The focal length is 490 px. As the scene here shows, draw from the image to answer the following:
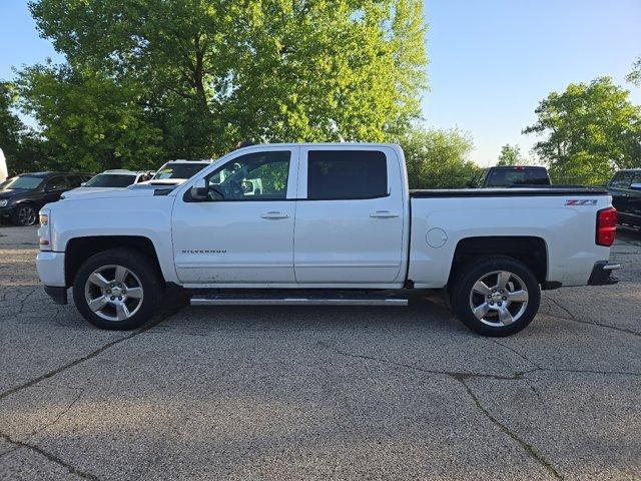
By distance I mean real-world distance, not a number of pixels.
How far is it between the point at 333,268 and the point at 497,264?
1632 millimetres

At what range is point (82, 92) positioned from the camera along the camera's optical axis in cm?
2267

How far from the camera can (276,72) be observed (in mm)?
21750

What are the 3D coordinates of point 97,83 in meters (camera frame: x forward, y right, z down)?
(22.55, -10.32, -7.26)

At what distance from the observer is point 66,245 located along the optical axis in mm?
4988

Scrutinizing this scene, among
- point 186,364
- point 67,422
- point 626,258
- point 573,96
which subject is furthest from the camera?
point 573,96

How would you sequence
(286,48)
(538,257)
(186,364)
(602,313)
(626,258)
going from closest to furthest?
(186,364) < (538,257) < (602,313) < (626,258) < (286,48)

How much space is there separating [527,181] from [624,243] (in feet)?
9.03

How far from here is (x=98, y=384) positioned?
12.3 ft

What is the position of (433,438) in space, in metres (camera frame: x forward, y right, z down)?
(3.00, 0.69, 1.22)

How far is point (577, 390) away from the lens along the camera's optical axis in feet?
12.2

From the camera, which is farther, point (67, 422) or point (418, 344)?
point (418, 344)

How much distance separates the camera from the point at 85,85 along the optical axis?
22812 mm

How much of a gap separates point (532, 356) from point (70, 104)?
940 inches

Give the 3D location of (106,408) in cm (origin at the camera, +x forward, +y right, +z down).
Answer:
(336, -147, 116)

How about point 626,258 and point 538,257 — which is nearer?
point 538,257

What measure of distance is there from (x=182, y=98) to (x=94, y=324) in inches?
899

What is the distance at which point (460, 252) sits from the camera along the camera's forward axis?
5.02 meters

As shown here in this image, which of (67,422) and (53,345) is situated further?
(53,345)

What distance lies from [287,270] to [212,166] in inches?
52.0

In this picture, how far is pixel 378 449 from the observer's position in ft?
9.41

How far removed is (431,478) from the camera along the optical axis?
2.59m

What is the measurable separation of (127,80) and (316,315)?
21878mm
